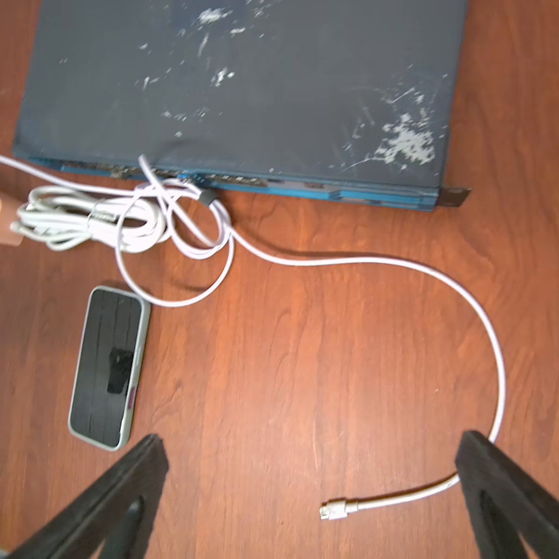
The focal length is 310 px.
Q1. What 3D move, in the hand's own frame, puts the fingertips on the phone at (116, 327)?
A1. Left: 20.8 centimetres, down: 10.3 centimetres, forward: 20.5 centimetres.

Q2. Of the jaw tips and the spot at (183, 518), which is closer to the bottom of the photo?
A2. The spot at (183, 518).

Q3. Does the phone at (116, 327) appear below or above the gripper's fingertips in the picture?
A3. Above.

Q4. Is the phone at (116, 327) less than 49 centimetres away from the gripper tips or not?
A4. Yes.

